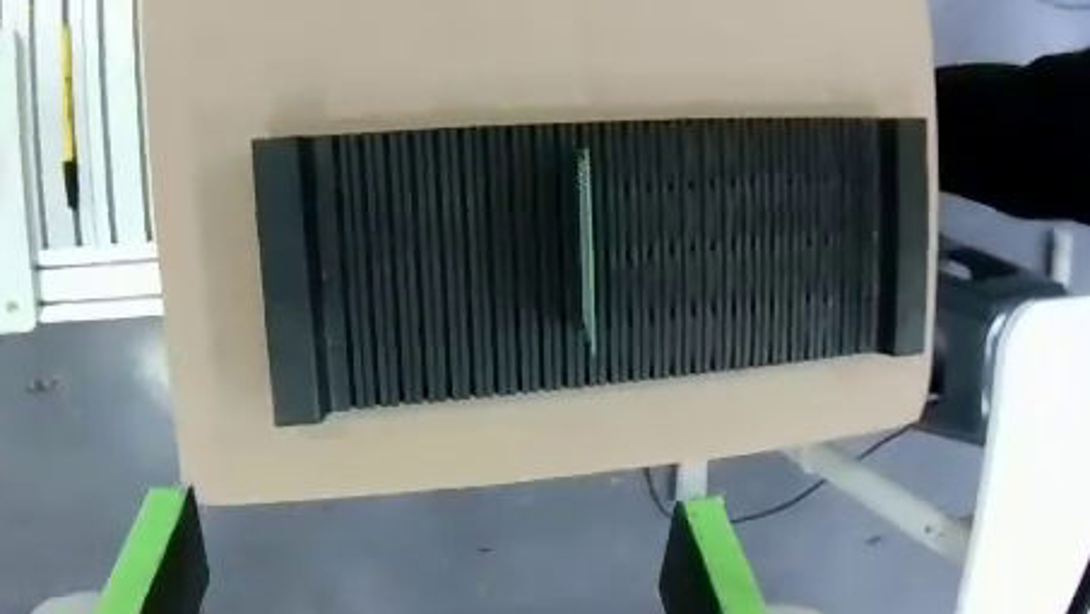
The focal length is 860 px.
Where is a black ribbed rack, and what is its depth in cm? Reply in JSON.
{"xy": [484, 261], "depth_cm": 54.9}
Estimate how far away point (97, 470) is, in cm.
145.3
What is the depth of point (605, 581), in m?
1.62
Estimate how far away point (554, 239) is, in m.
0.55
